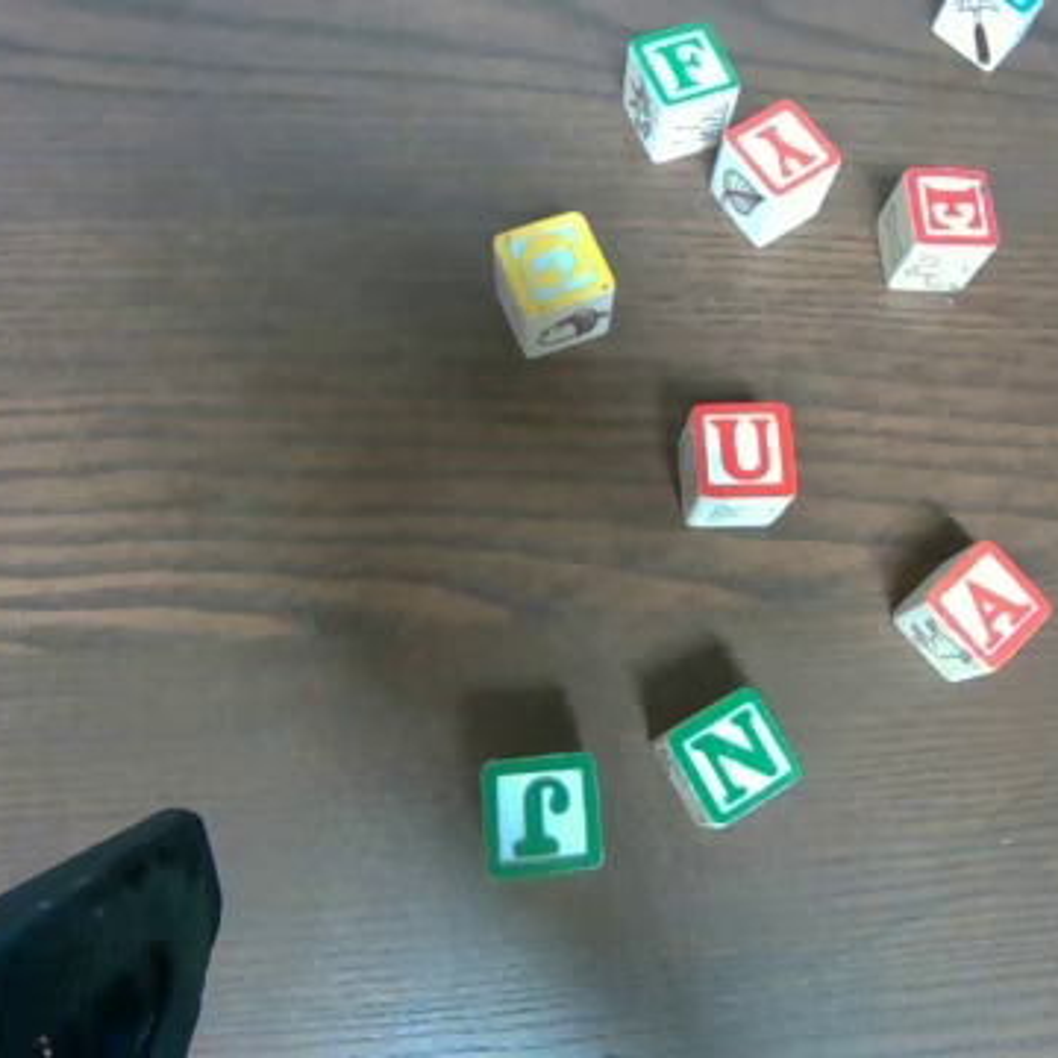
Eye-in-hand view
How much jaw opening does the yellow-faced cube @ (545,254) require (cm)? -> Around 3.5cm across.
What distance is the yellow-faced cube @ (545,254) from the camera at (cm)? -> I'd estimate 29.7cm.
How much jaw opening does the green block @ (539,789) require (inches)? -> Looks like 1.2in.
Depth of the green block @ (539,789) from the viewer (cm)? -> About 25.3cm.
